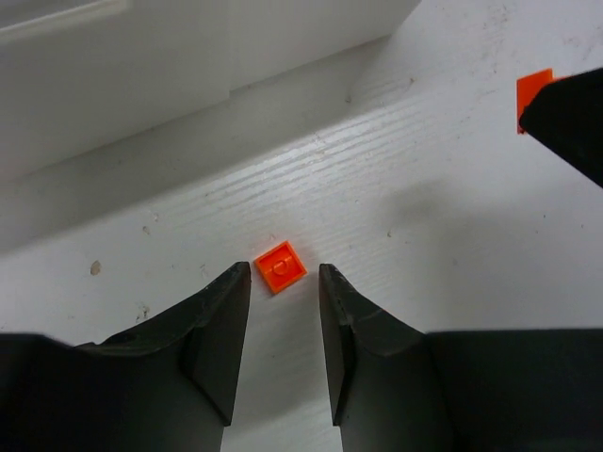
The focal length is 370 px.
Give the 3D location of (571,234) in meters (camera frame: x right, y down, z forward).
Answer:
(0.131, 0.001, 0.178)

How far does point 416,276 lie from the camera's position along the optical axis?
16.5 cm

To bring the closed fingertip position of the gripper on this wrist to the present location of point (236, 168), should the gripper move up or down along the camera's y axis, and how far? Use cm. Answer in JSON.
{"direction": "up", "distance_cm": 4.3}

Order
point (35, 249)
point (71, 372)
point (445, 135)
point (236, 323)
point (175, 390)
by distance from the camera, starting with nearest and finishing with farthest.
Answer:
point (71, 372) → point (175, 390) → point (236, 323) → point (35, 249) → point (445, 135)

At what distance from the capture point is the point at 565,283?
17.5cm

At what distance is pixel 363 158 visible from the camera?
16.6 centimetres

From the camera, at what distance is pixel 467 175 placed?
17.2 cm

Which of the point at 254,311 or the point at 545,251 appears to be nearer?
the point at 254,311

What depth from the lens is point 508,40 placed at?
18.1cm

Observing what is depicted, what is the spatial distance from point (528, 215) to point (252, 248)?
13.2 cm

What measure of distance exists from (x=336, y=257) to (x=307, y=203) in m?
0.027

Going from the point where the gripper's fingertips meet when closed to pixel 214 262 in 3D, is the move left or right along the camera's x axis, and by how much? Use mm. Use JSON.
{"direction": "left", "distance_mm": 31}

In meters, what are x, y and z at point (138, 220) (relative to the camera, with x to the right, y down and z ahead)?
(-0.068, -0.004, 0.150)

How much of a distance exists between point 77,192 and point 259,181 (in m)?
0.073

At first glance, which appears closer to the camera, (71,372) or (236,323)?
(71,372)

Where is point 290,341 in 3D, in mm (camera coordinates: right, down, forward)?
(-6, 46, 155)

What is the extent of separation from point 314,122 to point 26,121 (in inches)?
4.10

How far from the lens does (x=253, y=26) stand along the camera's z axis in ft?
0.363

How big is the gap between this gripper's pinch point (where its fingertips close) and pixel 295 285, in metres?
0.010

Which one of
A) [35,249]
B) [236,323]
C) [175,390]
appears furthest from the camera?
[35,249]

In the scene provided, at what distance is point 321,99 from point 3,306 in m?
0.154

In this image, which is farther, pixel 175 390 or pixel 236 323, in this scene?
pixel 236 323

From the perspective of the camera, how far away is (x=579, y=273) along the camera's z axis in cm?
17.7

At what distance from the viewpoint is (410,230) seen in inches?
6.55

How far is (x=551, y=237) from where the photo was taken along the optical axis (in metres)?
0.176

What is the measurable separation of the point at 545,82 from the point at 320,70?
93 millimetres

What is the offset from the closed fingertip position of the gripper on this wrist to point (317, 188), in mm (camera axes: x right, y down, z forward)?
(12, -35, 12)
